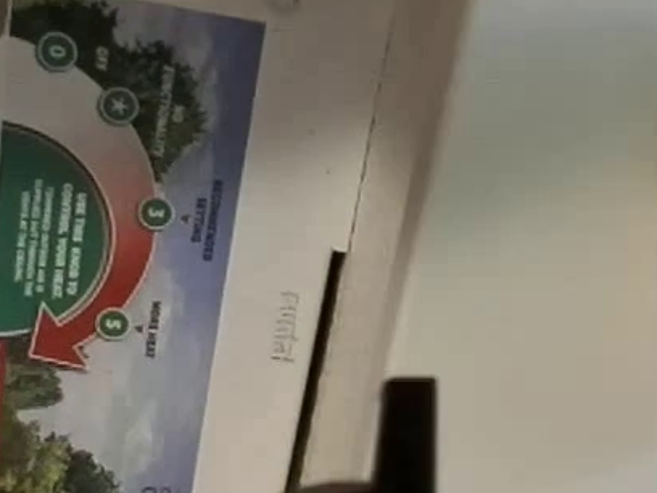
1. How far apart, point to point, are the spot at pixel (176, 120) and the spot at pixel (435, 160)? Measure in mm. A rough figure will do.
182
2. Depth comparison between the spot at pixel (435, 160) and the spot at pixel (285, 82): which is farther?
spot at pixel (285, 82)
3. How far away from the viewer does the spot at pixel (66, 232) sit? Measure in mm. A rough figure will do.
401
